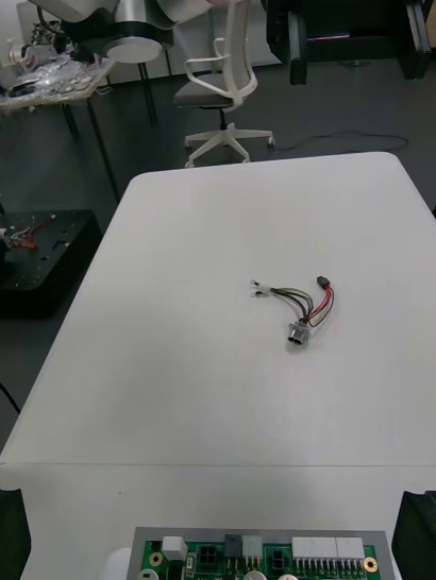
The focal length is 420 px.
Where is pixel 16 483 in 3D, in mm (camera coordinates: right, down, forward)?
(-259, 249, 524)

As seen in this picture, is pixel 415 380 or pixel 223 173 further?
pixel 223 173

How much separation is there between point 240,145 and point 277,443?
2.691 metres

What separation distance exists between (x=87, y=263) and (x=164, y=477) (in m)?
1.712

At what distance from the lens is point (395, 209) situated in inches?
35.21

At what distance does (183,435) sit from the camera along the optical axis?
1.799ft

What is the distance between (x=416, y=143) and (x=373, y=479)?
2698 mm

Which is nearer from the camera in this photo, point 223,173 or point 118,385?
point 118,385

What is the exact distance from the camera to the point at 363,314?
0.673 meters

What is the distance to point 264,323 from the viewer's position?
0.688 meters

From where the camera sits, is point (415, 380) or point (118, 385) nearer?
point (415, 380)

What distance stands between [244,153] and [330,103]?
3.805 ft

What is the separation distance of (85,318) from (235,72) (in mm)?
2149

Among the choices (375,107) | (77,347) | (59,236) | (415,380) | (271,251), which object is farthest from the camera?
(375,107)

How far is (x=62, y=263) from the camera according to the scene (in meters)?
1.904

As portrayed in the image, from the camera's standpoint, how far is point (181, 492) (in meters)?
0.489

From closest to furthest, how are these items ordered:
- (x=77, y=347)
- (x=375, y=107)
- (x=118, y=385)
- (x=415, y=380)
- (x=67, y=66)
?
1. (x=415, y=380)
2. (x=118, y=385)
3. (x=77, y=347)
4. (x=67, y=66)
5. (x=375, y=107)

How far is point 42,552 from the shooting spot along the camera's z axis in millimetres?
455

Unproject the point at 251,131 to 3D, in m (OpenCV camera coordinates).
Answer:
(0.226, -1.074, 2.848)

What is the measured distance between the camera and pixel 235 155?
2854mm

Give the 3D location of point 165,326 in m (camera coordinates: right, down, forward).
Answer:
(-0.090, 0.063, 0.714)

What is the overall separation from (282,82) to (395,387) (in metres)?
4.028

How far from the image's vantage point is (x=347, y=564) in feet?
0.948
